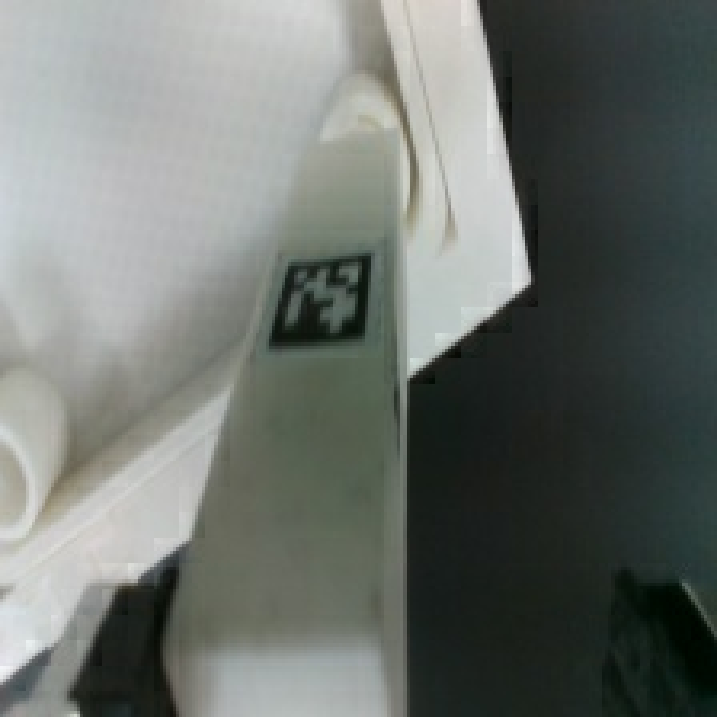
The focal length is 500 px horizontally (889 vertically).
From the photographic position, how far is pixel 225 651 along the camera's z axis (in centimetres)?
6.9

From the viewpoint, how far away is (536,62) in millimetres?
193

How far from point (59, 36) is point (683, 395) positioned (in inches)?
10.59

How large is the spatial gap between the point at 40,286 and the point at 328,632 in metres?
0.197

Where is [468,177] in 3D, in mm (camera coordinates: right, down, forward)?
(36, -34, 173)

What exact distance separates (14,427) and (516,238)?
198 millimetres

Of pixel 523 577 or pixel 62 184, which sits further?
pixel 523 577

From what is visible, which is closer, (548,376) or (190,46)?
(190,46)

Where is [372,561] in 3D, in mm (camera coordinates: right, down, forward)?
(1, 17, 72)

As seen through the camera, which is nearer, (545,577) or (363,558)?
(363,558)

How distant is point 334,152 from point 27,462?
0.148m

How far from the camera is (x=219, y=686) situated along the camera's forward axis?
70 millimetres

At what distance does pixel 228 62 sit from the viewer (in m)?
0.190

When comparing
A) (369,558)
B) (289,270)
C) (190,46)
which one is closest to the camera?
(369,558)

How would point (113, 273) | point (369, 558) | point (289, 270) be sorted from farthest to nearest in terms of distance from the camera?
point (113, 273) → point (289, 270) → point (369, 558)

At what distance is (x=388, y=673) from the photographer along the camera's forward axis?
0.225ft

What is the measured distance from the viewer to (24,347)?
21.8 cm

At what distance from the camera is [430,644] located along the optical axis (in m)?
0.260

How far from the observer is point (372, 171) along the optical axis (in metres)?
0.140

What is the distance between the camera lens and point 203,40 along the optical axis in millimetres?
188

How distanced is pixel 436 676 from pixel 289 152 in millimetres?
169

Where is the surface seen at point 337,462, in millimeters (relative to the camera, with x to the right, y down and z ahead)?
(-4, 10, 83)

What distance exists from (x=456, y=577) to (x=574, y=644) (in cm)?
6.7
